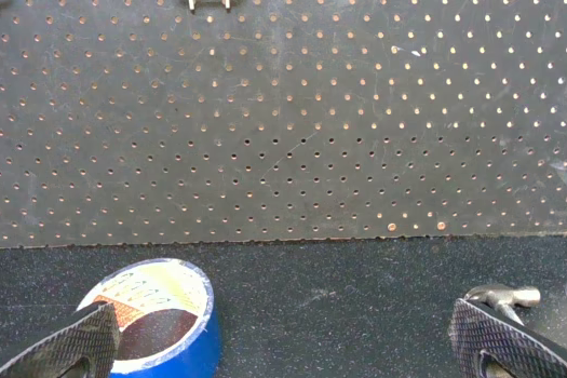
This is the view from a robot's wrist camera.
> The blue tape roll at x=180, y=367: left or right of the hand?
left
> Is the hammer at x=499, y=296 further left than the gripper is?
No.
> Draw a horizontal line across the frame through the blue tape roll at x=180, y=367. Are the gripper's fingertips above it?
Yes.
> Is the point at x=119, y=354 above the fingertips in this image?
No.
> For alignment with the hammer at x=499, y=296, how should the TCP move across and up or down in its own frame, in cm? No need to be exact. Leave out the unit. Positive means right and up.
(17, -13)
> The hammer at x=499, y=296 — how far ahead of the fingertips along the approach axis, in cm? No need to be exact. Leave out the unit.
14
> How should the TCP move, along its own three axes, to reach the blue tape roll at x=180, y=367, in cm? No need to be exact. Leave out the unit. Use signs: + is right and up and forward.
(-6, -11, 6)
